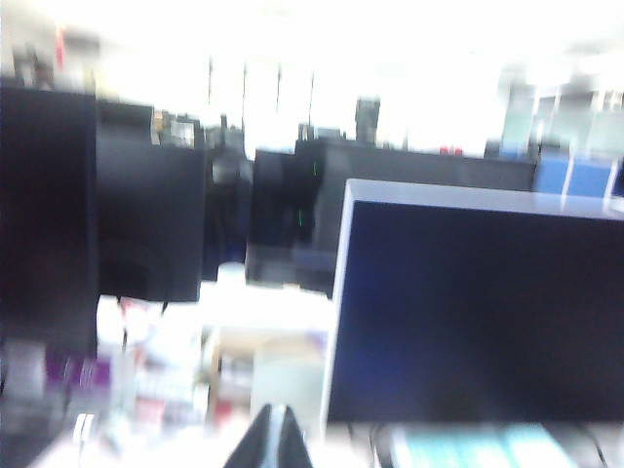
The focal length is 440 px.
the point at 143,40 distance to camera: 3.675m
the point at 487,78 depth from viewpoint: 3.813m
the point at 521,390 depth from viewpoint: 0.575m
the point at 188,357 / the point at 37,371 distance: 0.254m
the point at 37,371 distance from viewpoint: 0.743m
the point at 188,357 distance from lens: 0.884m
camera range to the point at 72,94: 0.474m
